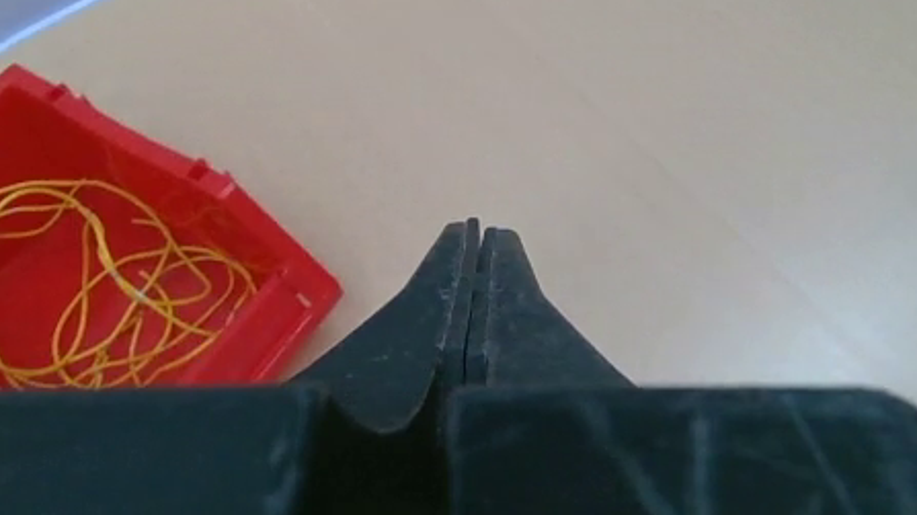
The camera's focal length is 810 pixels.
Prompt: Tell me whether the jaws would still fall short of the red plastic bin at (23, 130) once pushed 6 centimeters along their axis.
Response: Yes

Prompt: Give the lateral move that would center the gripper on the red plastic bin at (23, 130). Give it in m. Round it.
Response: 0.22 meters to the left

